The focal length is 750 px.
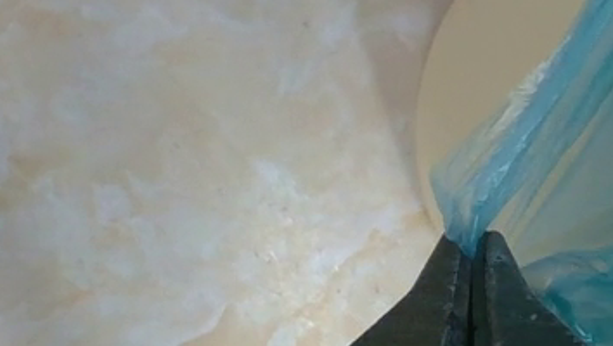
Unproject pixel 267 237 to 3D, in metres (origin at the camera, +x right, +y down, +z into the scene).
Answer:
(-0.015, 0.028, 0.341)

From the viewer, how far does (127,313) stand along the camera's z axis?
34.0 centimetres

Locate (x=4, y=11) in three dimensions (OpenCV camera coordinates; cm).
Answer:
(-11.2, -6.2, 31.4)

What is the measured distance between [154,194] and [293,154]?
0.06 metres

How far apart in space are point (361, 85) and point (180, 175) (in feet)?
0.28

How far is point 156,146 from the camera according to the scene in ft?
1.08

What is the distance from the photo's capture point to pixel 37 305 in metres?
0.34

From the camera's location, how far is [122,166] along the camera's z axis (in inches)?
12.95

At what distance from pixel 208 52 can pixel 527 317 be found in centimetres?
25.0

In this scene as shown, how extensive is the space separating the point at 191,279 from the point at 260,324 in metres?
0.04

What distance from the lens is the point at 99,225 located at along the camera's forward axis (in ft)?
1.09

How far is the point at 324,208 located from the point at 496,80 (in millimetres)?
97

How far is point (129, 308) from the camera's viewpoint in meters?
0.34

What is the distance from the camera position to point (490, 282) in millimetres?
107

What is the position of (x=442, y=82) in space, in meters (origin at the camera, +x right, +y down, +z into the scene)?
(0.062, -0.041, 0.335)

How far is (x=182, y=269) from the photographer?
0.34 metres

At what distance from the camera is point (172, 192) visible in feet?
1.09

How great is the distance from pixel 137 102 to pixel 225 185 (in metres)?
0.05
